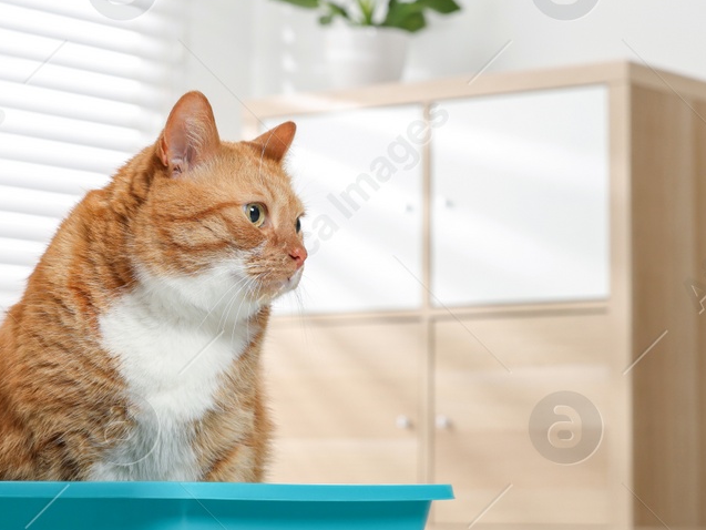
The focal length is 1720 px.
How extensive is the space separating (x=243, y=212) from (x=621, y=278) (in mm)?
1772

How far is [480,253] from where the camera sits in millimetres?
3094

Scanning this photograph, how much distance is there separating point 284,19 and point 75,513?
2.88 meters

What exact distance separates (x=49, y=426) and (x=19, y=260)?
7.18 ft

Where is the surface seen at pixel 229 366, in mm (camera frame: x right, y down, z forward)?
(-90, 74, 1269)

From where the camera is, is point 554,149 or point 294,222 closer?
point 294,222

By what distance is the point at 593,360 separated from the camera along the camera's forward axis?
2.94m

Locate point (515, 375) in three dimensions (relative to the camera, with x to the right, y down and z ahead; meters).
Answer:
(0.28, 0.19, 3.02)

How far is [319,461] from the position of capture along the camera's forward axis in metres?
3.21

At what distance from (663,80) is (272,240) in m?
1.89

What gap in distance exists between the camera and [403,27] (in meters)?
3.46

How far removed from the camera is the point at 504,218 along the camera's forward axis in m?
3.07

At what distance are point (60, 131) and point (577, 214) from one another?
1111 millimetres

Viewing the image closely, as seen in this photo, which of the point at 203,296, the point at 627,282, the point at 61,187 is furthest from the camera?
the point at 61,187

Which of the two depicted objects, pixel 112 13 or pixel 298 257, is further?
pixel 112 13

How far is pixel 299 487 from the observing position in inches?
46.4

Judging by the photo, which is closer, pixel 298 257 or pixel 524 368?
pixel 298 257

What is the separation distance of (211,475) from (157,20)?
2.56 metres

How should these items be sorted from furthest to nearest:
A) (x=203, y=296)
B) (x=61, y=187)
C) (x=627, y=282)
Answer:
(x=61, y=187) → (x=627, y=282) → (x=203, y=296)

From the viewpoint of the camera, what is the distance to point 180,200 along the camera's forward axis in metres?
1.25

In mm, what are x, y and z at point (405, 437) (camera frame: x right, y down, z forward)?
(94, 310, 3120)

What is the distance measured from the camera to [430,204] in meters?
3.16

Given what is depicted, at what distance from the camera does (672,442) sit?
298cm
